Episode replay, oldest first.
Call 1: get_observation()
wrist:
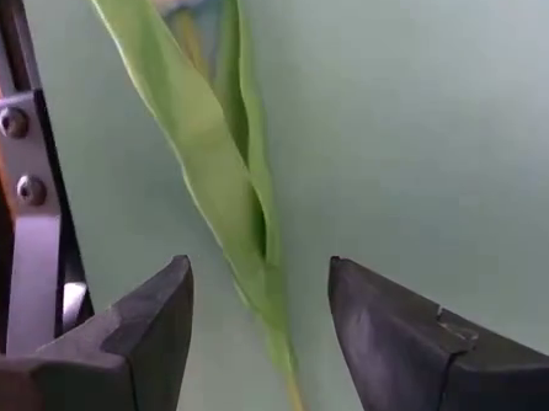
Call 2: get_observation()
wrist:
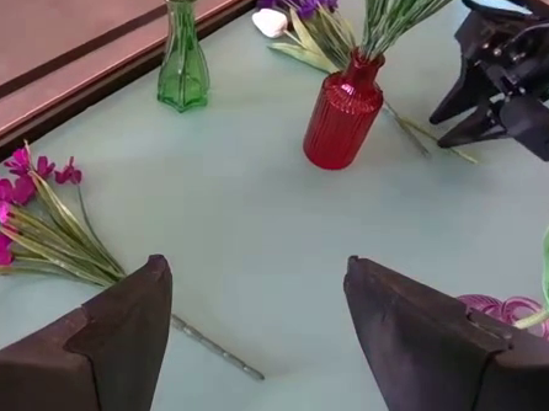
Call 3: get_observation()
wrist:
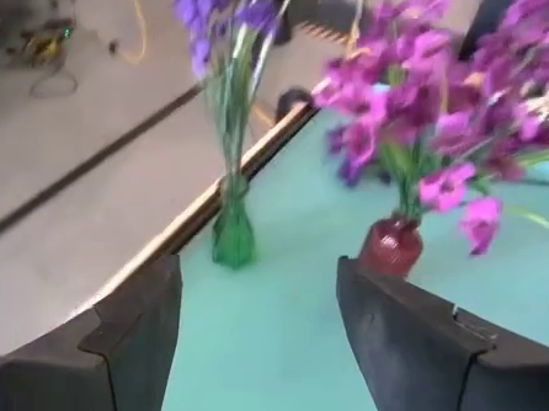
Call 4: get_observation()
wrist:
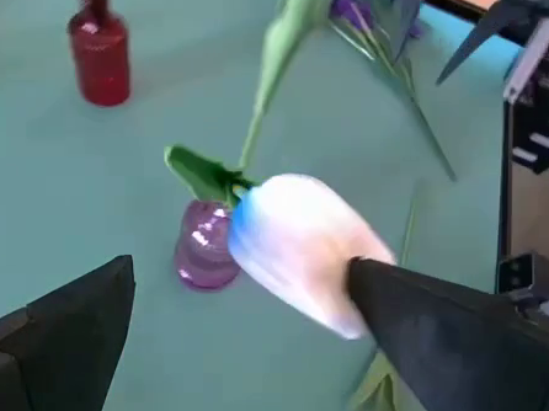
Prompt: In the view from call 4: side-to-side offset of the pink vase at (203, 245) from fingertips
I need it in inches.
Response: 1.1 in left

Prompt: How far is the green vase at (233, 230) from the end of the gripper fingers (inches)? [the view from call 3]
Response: about 14.6 in

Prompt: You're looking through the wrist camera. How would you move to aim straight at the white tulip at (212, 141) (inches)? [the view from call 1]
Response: 0.5 in left / 1.4 in up

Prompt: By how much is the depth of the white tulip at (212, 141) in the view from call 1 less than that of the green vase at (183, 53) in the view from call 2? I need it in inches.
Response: 12.5 in

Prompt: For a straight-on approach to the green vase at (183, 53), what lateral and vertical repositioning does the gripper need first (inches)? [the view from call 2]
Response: 2.2 in left / 2.4 in up

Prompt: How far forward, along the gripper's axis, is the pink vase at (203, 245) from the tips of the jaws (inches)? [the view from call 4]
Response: about 7.2 in

